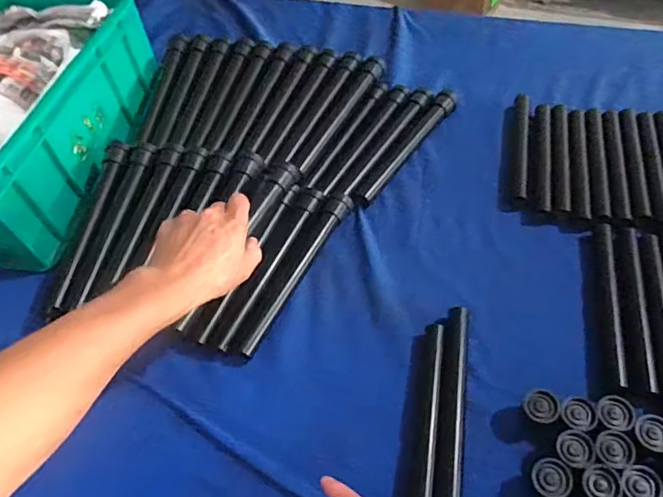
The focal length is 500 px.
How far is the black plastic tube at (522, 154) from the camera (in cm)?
73.5
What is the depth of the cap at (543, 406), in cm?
51.2
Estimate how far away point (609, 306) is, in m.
0.576
